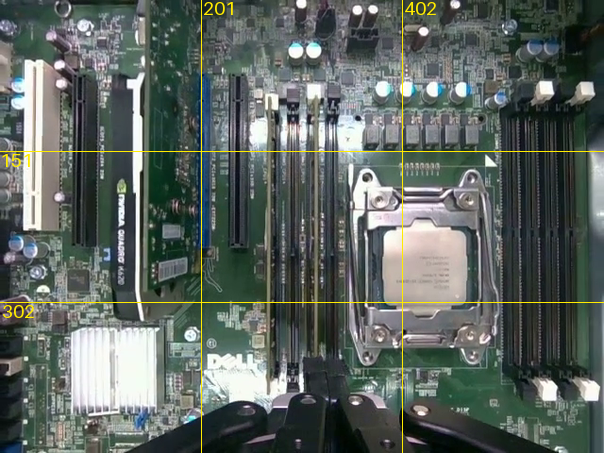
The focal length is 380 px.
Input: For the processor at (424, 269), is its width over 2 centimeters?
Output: Yes
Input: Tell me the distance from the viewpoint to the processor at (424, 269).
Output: 19.1 centimeters
